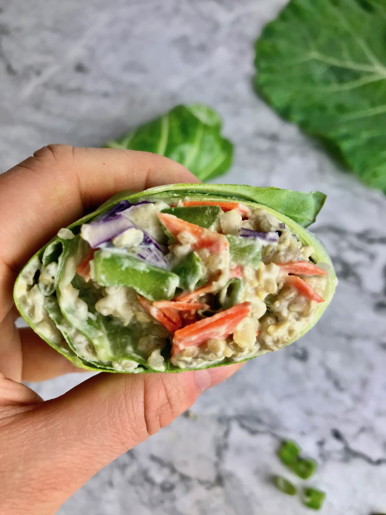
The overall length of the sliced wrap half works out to 0.092m.
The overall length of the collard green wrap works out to 0.094m.
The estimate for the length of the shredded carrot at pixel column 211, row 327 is 0.024m.
